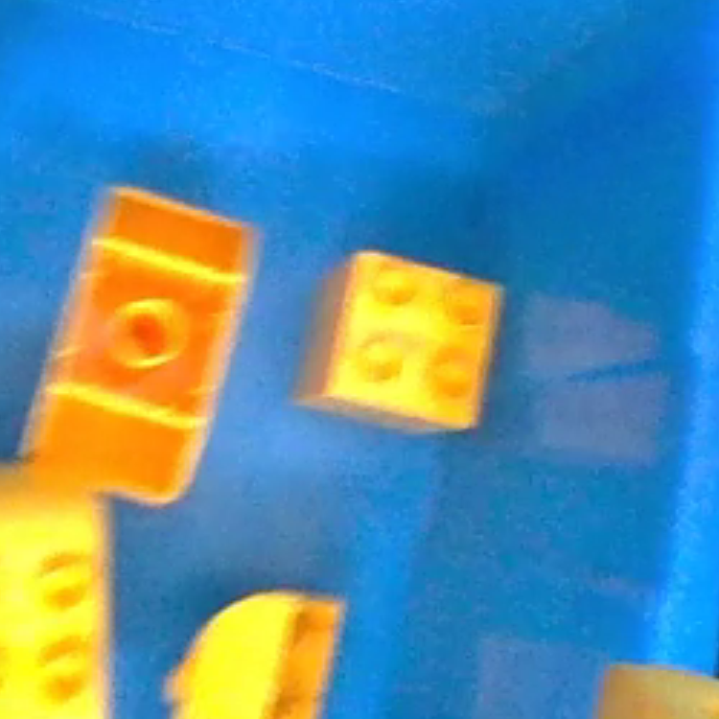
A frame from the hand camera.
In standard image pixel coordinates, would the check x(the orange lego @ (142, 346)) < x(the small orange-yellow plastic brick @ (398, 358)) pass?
yes
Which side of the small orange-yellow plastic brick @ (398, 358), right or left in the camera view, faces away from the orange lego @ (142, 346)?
right
